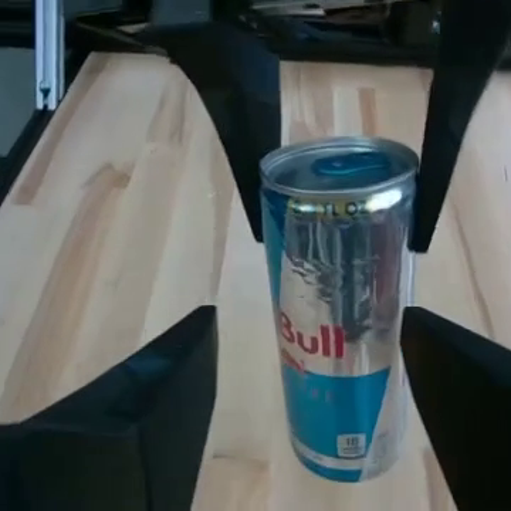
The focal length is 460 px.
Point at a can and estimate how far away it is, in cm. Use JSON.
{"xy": [339, 327], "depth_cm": 14.7}
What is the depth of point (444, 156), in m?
0.13
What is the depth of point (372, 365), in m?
0.15
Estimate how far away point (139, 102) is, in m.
0.47
